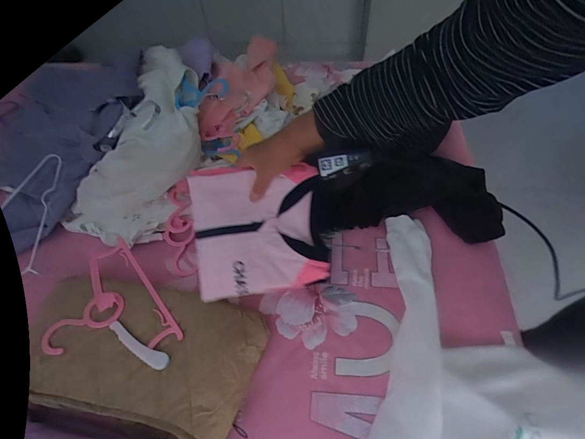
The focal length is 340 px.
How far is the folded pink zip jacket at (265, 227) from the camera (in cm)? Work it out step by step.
Endpoints: (197, 265), (328, 249)
Physical size ≈ 18.6 cm
Size in pixels = √((328 − 197)² + (265 − 249)²) = 132 px
Distance from the camera = focal length × physical size / size in pixels = 340 × 18.6 / 132 = 47.9 cm
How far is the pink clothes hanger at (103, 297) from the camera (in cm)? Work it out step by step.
Endpoints: (122, 239), (50, 355)
Physical size ≈ 19.9 cm
Size in pixels = √((122 − 50)² + (355 − 239)²) = 137 px
Distance from the camera = focal length × physical size / size in pixels = 340 × 19.9 / 137 = 49.4 cm
